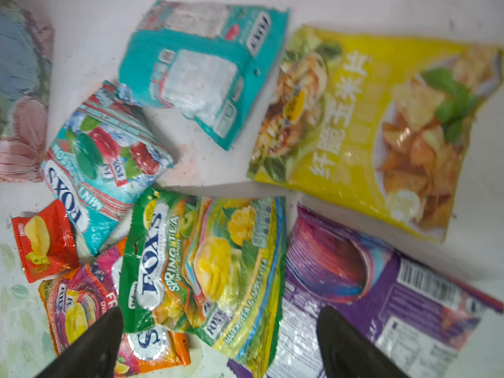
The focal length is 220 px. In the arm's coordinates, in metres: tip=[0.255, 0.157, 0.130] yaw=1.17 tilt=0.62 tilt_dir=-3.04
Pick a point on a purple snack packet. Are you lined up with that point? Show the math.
Purple snack packet: at (413, 310)
Going straight down, the gripper lands at: (254, 268)
Error right in the image ≈ 0.104 m
Error up in the image ≈ -0.019 m
Image right, in the arm's axes = (cos(yaw), sin(yaw)) = (cos(1.17), sin(1.17)) = (0.390, 0.921)
Image up, in the arm's axes = (-sin(yaw), cos(yaw)) = (-0.921, 0.390)
Move = error right * image right + error up * image up = 0.104 * (0.390, 0.921) + (-0.019) * (-0.921, 0.390) = (0.058, 0.088) m
Goal = tip + move = (0.255, 0.157) + (0.058, 0.088) = (0.313, 0.245) m
Length of the move = sqrt(0.058^2 + 0.088^2) = 0.105 m
Lined up (within 0.02 m)? 0.105 >= 0.02, so no
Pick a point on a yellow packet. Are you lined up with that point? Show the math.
Yellow packet: at (363, 140)
Going straight down, the gripper lands at: (254, 268)
Error right in the image ≈ 0.077 m
Error up in the image ≈ 0.089 m
Image right, in the arm's axes = (cos(yaw), sin(yaw)) = (cos(1.17), sin(1.17)) = (0.390, 0.921)
Image up, in the arm's axes = (-sin(yaw), cos(yaw)) = (-0.921, 0.390)
Move = error right * image right + error up * image up = 0.077 * (0.390, 0.921) + 0.089 * (-0.921, 0.390) = (-0.052, 0.106) m
Goal = tip + move = (0.255, 0.157) + (-0.052, 0.106) = (0.203, 0.263) m
Length of the move = sqrt((-0.052)^2 + 0.106^2) = 0.118 m
Lined up (within 0.02 m)? 0.118 >= 0.02, so no
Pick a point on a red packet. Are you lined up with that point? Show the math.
Red packet: at (43, 235)
Going straight down, the gripper lands at: (254, 268)
Error right in the image ≈ -0.251 m
Error up in the image ≈ 0.011 m
Image right, in the arm's axes = (cos(yaw), sin(yaw)) = (cos(1.17), sin(1.17)) = (0.390, 0.921)
Image up, in the arm's axes = (-sin(yaw), cos(yaw)) = (-0.921, 0.390)
Move = error right * image right + error up * image up = -0.251 * (0.390, 0.921) + 0.011 * (-0.921, 0.390) = (-0.108, -0.227) m
Goal = tip + move = (0.255, 0.157) + (-0.108, -0.227) = (0.147, -0.070) m
Length of the move = sqrt((-0.108)^2 + (-0.227)^2) = 0.251 m
Lined up (within 0.02 m)? 0.251 >= 0.02, so no
